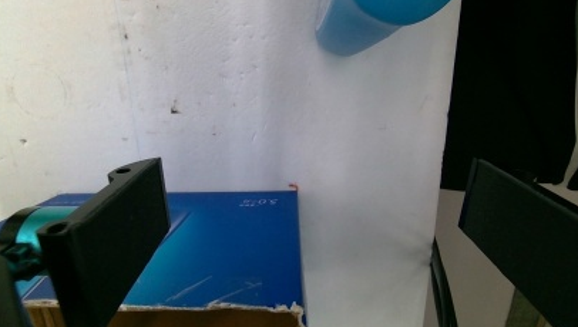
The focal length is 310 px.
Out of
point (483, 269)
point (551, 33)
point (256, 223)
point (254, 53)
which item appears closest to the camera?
point (256, 223)

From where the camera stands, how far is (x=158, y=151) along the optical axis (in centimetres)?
30.0

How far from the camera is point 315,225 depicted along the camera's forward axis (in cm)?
31.9

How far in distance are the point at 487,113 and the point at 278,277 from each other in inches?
12.33

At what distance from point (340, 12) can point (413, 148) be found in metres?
0.186

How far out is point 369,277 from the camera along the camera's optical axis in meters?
0.335

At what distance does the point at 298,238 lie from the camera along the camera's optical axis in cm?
21.8

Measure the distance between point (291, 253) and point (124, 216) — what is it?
137mm

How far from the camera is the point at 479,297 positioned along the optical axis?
1088 mm

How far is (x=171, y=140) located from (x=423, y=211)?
0.261 metres

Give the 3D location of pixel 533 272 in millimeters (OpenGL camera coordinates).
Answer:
(58, -26, -73)

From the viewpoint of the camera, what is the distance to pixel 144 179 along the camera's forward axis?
8.6cm

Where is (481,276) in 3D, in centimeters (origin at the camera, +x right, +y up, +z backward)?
(66.6, -39.2, -106.4)

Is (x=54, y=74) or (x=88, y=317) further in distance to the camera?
(x=54, y=74)

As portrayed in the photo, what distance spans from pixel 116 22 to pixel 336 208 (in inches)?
10.50

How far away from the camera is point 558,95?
32.4 cm

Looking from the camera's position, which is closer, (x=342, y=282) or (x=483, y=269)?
(x=342, y=282)

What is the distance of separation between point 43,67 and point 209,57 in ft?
0.507

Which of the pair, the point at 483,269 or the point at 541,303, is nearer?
the point at 541,303

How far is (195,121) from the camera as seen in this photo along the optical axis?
292 millimetres

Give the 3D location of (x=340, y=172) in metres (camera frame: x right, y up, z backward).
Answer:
(0.051, -0.009, -0.305)

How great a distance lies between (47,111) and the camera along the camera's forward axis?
0.290 m

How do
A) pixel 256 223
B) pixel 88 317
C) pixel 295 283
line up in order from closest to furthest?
pixel 88 317 → pixel 295 283 → pixel 256 223
